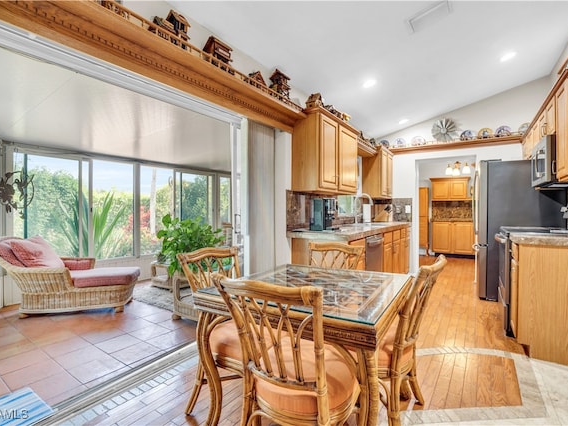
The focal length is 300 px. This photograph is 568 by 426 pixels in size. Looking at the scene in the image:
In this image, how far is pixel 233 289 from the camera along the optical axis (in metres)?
1.03

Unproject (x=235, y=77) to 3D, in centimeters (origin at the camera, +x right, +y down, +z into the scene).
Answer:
(-36, -100, 219)

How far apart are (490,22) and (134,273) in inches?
189

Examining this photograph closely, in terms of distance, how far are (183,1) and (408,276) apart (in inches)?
89.4

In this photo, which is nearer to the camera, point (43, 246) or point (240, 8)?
point (240, 8)

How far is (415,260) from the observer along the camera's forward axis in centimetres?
576

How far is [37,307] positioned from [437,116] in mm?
6696

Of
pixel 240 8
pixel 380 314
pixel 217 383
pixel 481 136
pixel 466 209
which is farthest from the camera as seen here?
pixel 466 209

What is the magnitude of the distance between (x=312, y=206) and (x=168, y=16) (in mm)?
2414

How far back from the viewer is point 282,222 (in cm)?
314

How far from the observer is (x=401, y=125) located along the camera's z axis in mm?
5678

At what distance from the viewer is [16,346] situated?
8.36 ft

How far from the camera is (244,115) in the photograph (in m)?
2.54

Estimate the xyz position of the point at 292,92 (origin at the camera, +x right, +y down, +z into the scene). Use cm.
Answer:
(9, -132, 327)

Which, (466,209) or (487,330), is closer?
(487,330)

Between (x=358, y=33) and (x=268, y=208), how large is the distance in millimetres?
1804

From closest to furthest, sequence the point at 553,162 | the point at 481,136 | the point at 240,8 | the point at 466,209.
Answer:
the point at 240,8, the point at 553,162, the point at 481,136, the point at 466,209

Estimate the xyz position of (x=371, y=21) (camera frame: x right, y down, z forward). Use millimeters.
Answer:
(750, -1646, 2567)

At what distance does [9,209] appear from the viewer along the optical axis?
371 centimetres

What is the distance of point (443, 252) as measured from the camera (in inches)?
287

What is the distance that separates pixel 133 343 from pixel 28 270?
1.49 metres

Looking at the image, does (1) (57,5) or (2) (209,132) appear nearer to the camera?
(1) (57,5)

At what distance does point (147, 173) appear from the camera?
5425 mm
